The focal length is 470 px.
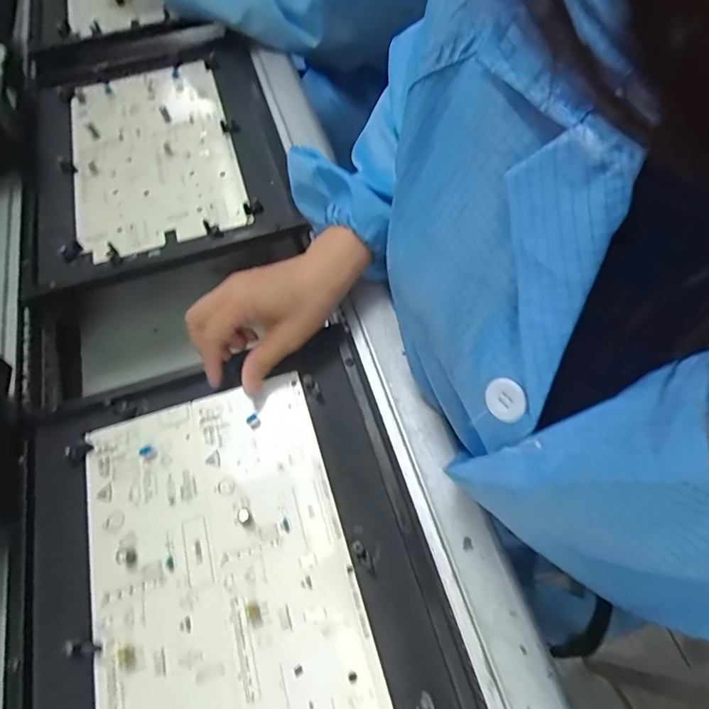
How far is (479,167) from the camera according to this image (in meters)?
0.21

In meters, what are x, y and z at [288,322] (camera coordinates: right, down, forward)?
(-0.050, -0.024, 0.354)

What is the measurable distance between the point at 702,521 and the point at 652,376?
0.205 ft

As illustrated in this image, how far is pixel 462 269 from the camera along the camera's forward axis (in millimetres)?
227

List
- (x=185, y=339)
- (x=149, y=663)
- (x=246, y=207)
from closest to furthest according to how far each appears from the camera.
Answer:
1. (x=149, y=663)
2. (x=246, y=207)
3. (x=185, y=339)

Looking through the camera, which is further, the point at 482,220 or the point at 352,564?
the point at 352,564

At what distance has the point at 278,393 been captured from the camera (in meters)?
0.39

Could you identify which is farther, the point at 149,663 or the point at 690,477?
the point at 149,663

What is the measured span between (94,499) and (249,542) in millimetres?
122

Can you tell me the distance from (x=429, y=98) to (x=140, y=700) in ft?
1.26

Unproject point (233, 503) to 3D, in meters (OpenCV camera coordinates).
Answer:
(-0.089, 0.109, 0.343)

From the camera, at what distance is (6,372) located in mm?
357

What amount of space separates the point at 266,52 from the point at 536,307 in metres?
0.55

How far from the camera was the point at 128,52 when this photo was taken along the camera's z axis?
63.4 cm

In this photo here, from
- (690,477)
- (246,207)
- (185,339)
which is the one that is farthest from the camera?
(185,339)

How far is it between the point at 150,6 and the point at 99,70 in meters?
0.14

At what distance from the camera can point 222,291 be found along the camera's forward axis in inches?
14.39

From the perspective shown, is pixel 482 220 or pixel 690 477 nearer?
pixel 690 477

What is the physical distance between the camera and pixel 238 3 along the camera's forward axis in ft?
1.75

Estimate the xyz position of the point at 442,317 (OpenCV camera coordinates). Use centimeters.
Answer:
(4.7, -1.9, 24.9)

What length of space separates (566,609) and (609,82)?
1.219ft

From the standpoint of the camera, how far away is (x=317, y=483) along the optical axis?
349 mm

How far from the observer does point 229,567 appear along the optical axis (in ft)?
1.06
